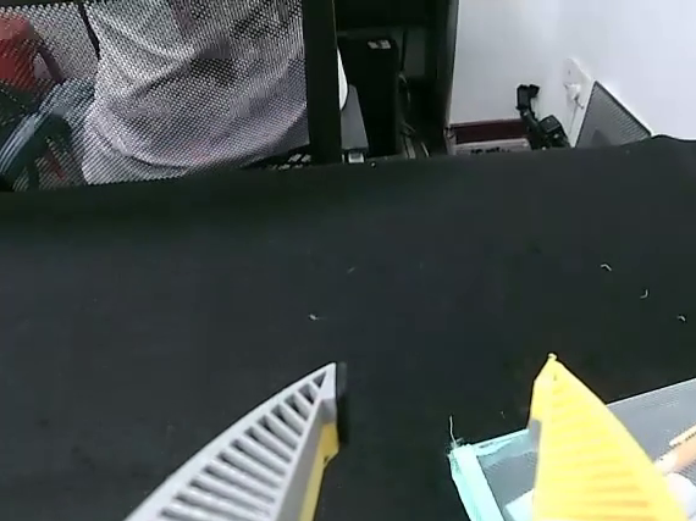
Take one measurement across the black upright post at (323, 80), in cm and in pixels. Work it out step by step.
True span ≈ 3.3 cm
Edge pixels: (306, 82), (337, 80)
Span in the image = √((337 - 306)² + (82 - 80)²) = 31 px
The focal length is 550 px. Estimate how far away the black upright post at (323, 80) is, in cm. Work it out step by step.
Depth = focal length · true span / span in the image = 550 · 3.3 / 31 = 58.5 cm
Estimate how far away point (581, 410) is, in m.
0.11
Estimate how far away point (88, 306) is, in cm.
37.7
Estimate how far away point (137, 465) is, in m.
0.30
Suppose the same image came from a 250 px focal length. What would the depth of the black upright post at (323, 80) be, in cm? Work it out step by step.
Depth = focal length · true span / span in the image = 250 · 3.3 / 31 = 26.6 cm
